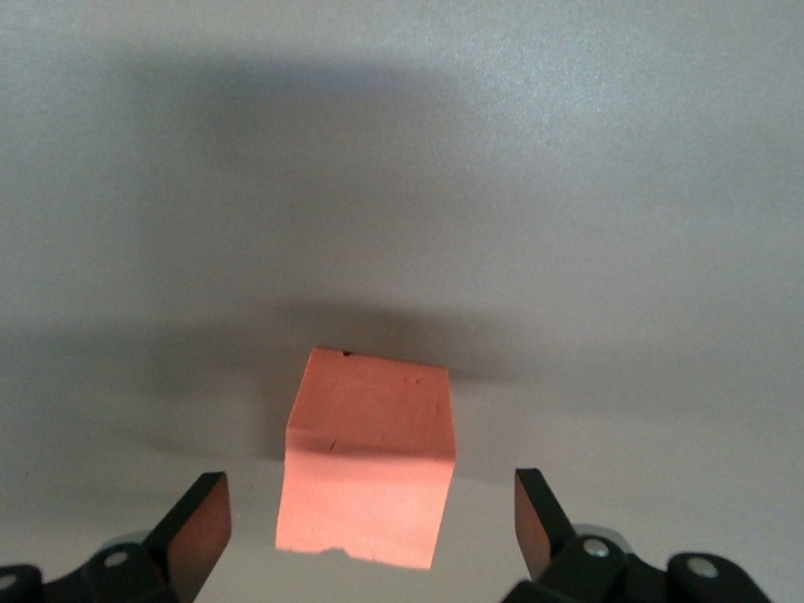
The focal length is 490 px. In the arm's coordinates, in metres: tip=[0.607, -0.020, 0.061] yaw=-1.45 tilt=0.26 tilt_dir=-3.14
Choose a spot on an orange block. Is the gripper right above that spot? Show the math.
Orange block: pixel (367, 466)
Spot straight below the gripper: (375, 455)
Gap right in the image: about -0.002 m
Gap up in the image: about -0.004 m
Image right, in the arm's axes = (cos(yaw), sin(yaw)) = (cos(-1.45), sin(-1.45)) = (0.121, -0.993)
Image up, in the arm's axes = (-sin(yaw), cos(yaw)) = (0.993, 0.121)
Move = gap right * image right + gap up * image up = -0.002 * (0.121, -0.993) + (-0.004) * (0.993, 0.121) = (-0.004, 0.002) m
Target = tip + move = (0.607, -0.020) + (-0.004, 0.002) = (0.603, -0.018) m
Distance to move = sqrt((-0.004)^2 + 0.002^2) = 0.004 m
Lined up (within 0.02 m)? 0.004 < 0.02, so yes
